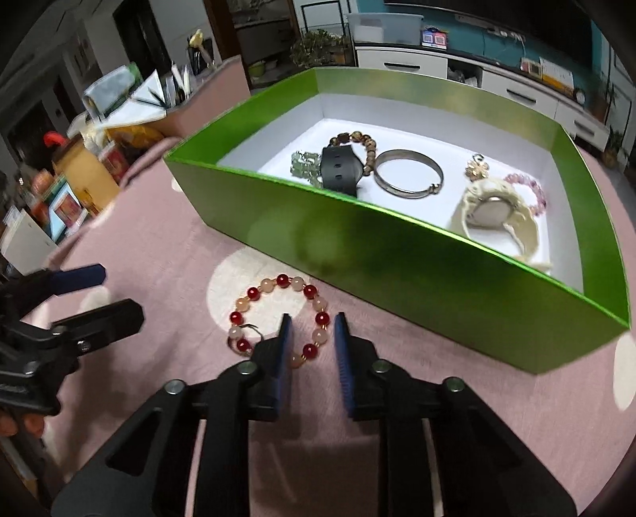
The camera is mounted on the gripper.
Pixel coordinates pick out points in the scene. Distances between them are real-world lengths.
Going straight from pixel x=412, y=199 to pixel x=464, y=331 covers 111 mm.
Going straight from pixel x=400, y=237 to pixel x=398, y=159 covers 161 mm.
Going straight from pixel x=375, y=230 to pixel x=315, y=63 covers 1926 mm.
From the viewpoint of this photo, pixel x=412, y=199 is 174 mm away.
Of the two, pixel x=398, y=159 and pixel x=178, y=176, the farther is pixel x=398, y=159.
For pixel x=315, y=63 versus pixel x=464, y=331, closer to the camera is pixel x=464, y=331.
